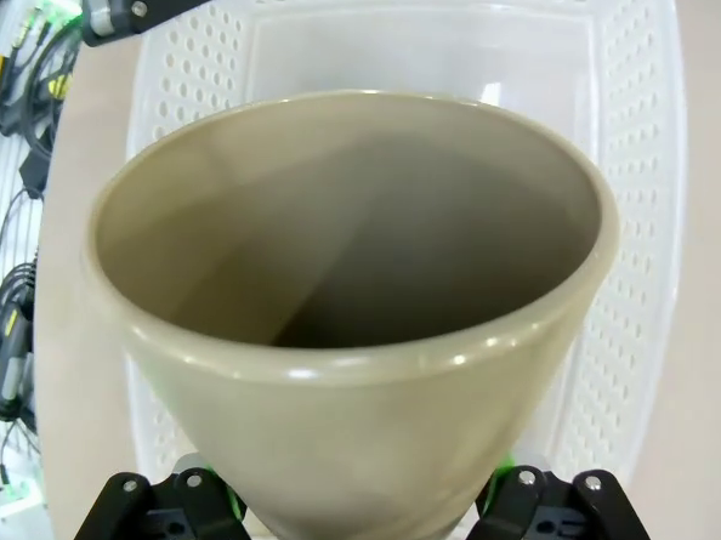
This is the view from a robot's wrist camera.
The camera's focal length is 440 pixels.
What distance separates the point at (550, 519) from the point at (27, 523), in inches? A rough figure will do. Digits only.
25
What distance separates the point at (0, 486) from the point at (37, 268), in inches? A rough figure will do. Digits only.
17
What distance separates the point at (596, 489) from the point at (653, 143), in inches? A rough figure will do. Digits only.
5
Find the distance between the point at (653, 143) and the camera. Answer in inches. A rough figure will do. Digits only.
5
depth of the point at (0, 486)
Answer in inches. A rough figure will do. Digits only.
17
